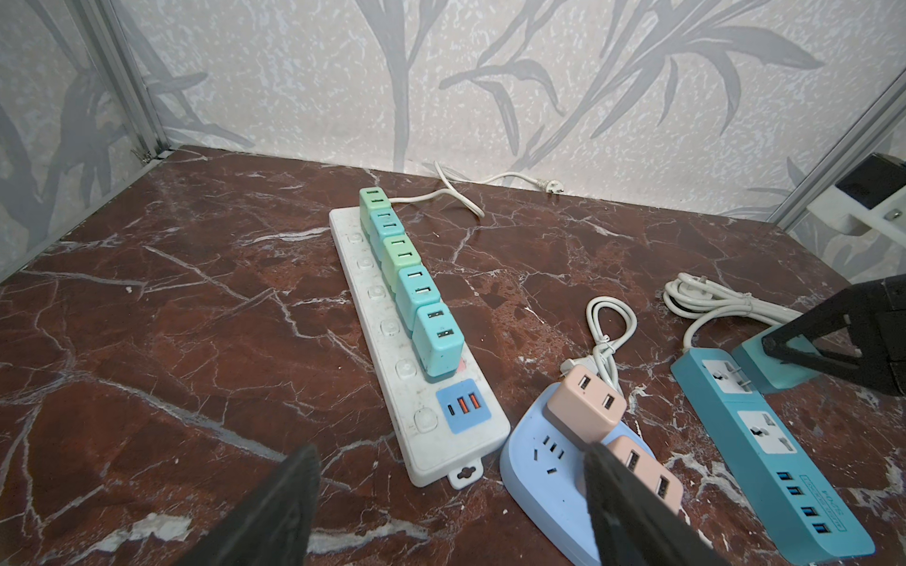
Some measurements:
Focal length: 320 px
Q1. is the plug near (586,403) more right than the gripper fingers
Answer yes or no.
A1. Yes.

Q2. What move in the plane perpendicular to the gripper's axis makes the tool tip face the teal power strip near (813,527) head-on in inches? Use a full sentence.
A2. To aim the arm at the teal power strip near (813,527), jog it 10.1 inches right and 6.2 inches down.

Q3. If the gripper moves 10 inches in the direction it points, is it still short of the teal cube adapter near (439,340), or not? Answer yes or no.
A3. No.

Q4. What's the depth of the teal power strip near (813,527) in this frame in inches? Use a full sentence.
A4. Looking through the camera, the teal power strip near (813,527) is about 8.8 inches away.

